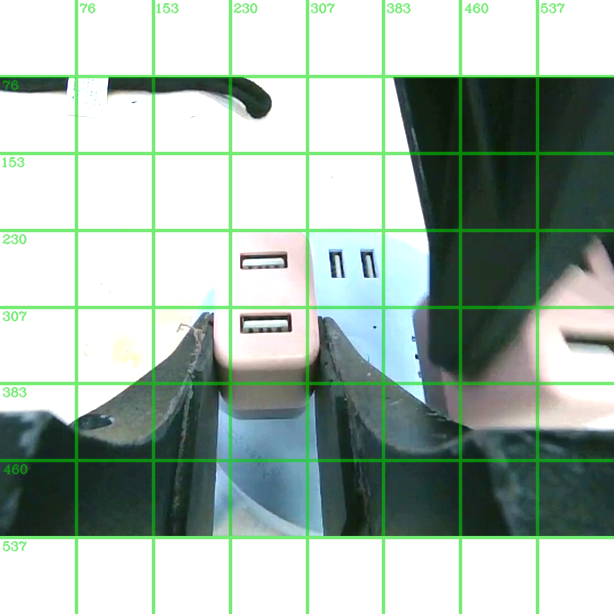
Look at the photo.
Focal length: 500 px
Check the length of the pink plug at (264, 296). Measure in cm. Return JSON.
{"estimate_cm": 5.0}
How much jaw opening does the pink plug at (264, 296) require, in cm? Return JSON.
{"estimate_cm": 2.5}
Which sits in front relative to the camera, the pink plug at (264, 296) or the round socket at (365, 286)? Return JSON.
{"estimate": "pink plug"}
